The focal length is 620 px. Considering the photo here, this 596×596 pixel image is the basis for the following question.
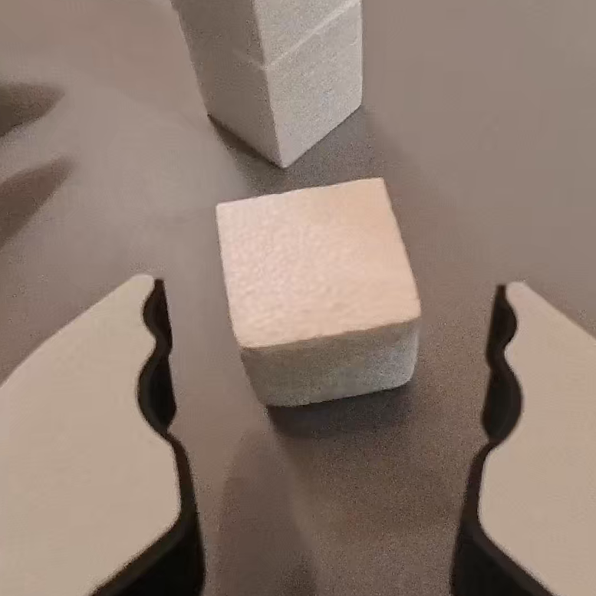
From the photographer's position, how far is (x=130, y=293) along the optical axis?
0.120m

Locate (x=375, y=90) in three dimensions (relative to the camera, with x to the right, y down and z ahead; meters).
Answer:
(0.035, -0.089, 0.266)

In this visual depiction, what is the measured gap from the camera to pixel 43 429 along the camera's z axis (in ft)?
0.288

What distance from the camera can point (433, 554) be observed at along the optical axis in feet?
0.565

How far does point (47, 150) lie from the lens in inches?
10.57

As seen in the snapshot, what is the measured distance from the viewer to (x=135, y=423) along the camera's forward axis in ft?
0.291

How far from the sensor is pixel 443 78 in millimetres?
265

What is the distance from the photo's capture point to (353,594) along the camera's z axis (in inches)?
6.67

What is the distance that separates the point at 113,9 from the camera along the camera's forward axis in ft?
1.023

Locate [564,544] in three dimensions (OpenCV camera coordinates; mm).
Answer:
(31, 29, 69)

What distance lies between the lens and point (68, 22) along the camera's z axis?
0.310 m

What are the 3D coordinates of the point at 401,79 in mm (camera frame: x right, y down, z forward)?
(46, -94, 267)
